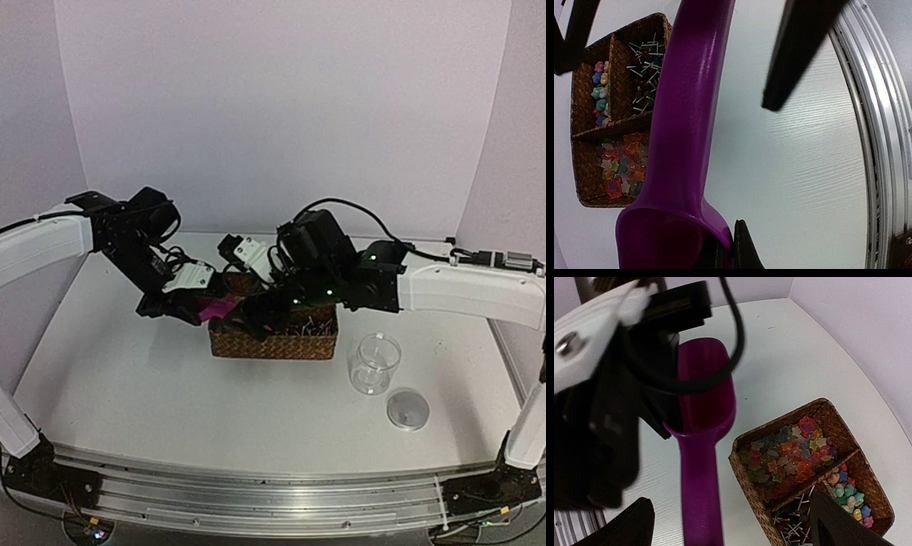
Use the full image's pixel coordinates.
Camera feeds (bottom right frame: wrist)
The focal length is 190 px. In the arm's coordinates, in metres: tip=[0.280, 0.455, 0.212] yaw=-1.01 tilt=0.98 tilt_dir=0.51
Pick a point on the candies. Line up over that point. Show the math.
Candies: pixel (789, 456)
Going straight down, the gripper lands at: (727, 510)
Error right in the image ≈ 0.123 m
Error up in the image ≈ 0.086 m
Image right, in the arm's axes = (cos(yaw), sin(yaw)) = (cos(-1.01), sin(-1.01)) = (0.532, -0.847)
Image up, in the arm's axes = (-sin(yaw), cos(yaw)) = (0.847, 0.532)
Move = error right × image right + error up × image up = 0.123 × (0.532, -0.847) + 0.086 × (0.847, 0.532) = (0.138, -0.058) m
Target = tip + move = (0.280, 0.455) + (0.138, -0.058) = (0.418, 0.397) m
Length of the move = √(0.138² + (-0.058)²) = 0.150 m
Lined up already (within 0.02 m)? 0.150 ≥ 0.02, so no
